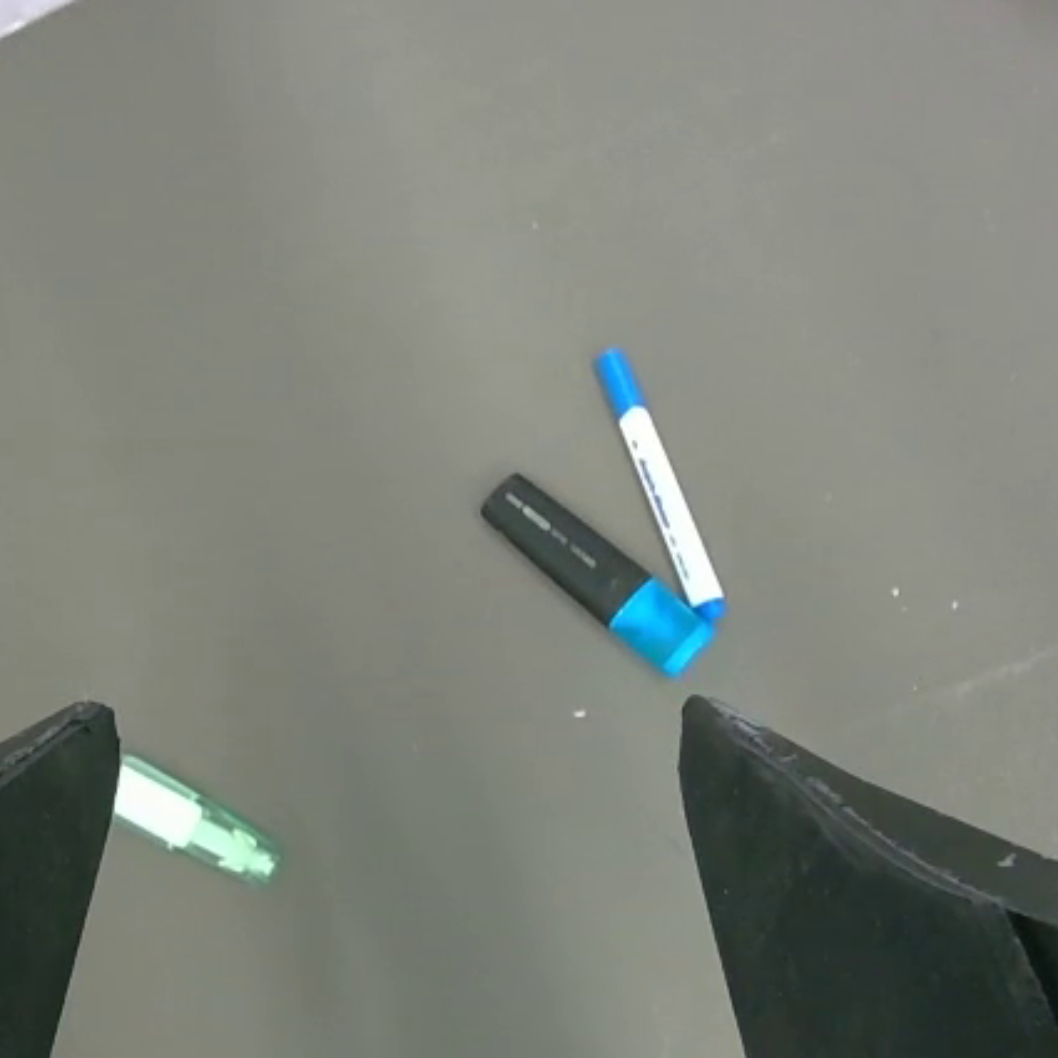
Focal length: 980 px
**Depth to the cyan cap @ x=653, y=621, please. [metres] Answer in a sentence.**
Its depth is about 0.375m.

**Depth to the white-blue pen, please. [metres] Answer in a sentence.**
Its depth is about 0.383m.

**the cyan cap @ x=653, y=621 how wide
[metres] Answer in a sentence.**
I'd say 0.033m.

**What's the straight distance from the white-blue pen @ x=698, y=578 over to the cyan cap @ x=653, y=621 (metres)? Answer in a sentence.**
It comes to 0.027m.

